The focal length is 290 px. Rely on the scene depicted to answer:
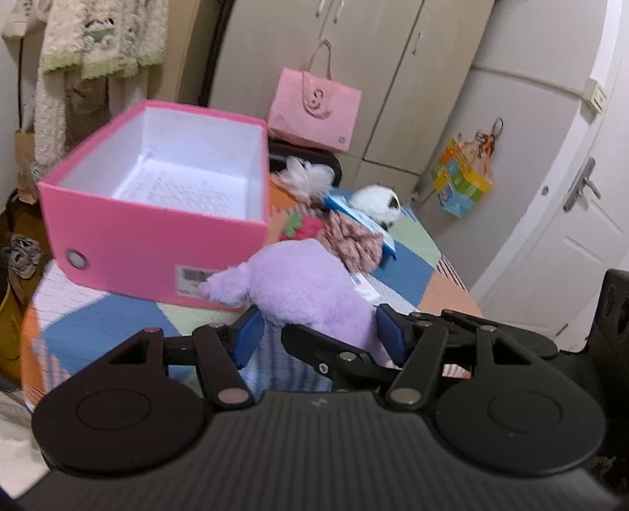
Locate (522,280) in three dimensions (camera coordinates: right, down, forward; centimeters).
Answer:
(81.4, 15.3, 95.2)

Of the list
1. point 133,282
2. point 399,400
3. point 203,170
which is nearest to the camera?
point 399,400

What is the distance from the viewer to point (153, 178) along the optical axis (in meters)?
0.397

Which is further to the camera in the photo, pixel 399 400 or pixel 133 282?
pixel 133 282

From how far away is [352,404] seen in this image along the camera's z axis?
0.193ft

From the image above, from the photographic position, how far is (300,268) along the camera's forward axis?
15.1 centimetres

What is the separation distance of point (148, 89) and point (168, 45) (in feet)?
0.703

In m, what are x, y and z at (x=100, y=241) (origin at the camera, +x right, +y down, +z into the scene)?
(-0.179, -0.001, 0.194)

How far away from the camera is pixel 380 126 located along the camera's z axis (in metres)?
1.199

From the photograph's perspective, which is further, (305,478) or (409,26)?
(409,26)

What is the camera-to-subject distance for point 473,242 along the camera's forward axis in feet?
3.290

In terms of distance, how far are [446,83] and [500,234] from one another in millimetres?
733

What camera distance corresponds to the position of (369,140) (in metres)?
1.231

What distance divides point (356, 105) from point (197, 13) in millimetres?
779

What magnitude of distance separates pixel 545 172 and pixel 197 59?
4.688ft

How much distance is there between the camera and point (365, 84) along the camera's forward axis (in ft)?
3.503

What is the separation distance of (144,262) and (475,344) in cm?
23.8

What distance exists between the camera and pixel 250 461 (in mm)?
41

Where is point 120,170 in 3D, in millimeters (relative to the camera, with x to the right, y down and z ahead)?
(-280, -103, 339)

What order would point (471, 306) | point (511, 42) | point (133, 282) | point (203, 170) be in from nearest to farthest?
point (133, 282) < point (471, 306) < point (203, 170) < point (511, 42)

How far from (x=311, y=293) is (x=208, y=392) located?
0.276ft

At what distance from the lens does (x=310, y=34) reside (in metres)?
0.901

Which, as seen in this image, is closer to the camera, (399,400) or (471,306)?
(399,400)
